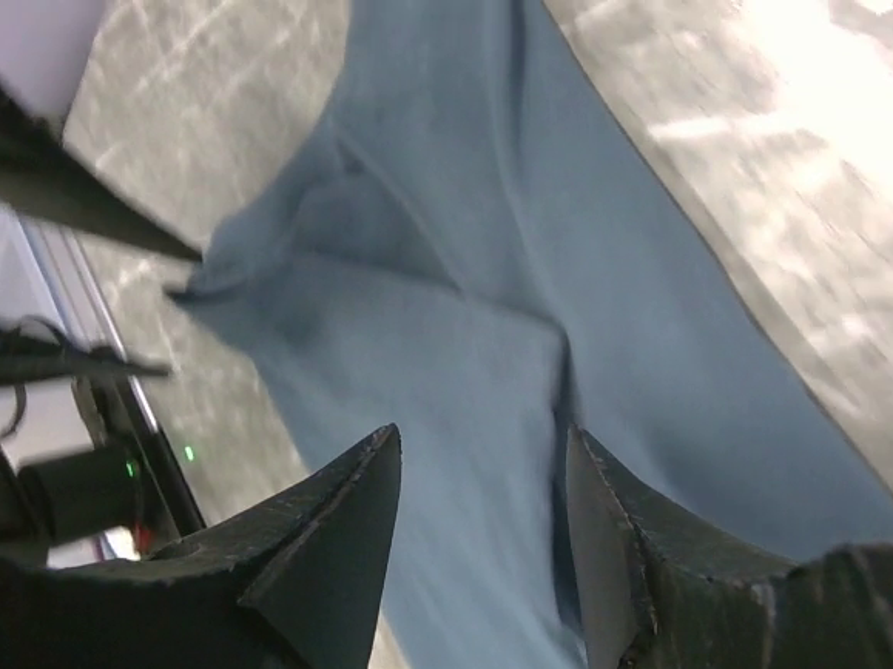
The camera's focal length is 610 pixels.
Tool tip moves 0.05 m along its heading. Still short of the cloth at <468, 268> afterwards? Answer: yep
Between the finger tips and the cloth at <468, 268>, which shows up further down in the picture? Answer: the finger tips
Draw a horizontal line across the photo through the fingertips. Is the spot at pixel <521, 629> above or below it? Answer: below
